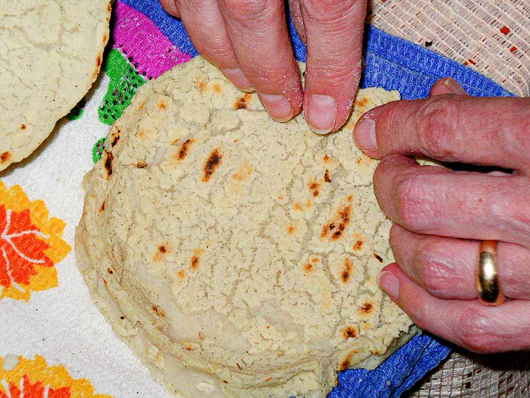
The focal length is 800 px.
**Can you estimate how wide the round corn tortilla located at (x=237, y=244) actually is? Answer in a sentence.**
The true width of the round corn tortilla located at (x=237, y=244) is 11.1 cm.

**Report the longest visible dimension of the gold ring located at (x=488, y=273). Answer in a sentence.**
The actual length of the gold ring located at (x=488, y=273) is close to 1.9 cm.

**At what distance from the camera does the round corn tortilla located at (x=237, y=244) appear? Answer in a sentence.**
Relative to the camera, the round corn tortilla located at (x=237, y=244) sits at a depth of 26.5 cm.

